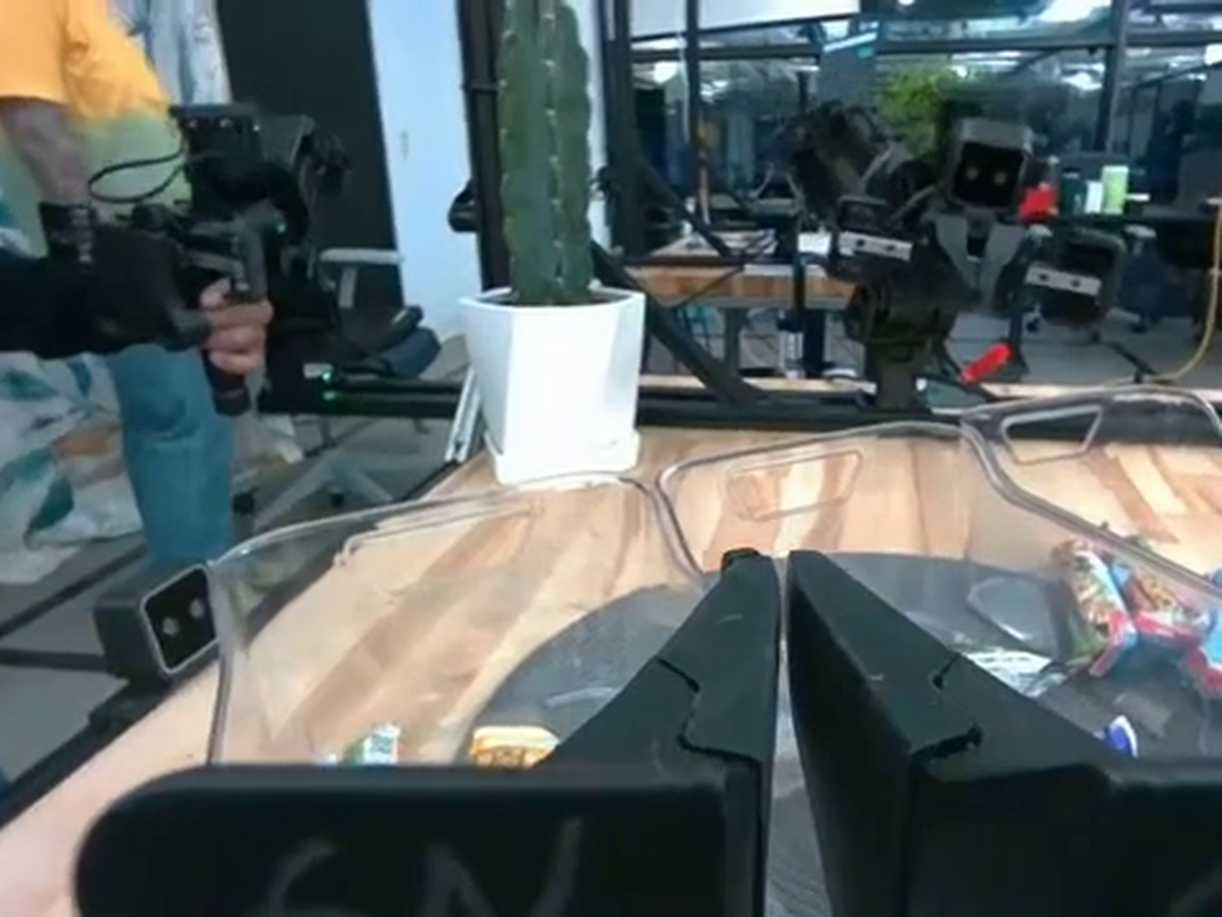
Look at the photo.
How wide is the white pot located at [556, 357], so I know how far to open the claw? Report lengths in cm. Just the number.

12.5

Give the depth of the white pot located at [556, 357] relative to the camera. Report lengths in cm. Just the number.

61.3

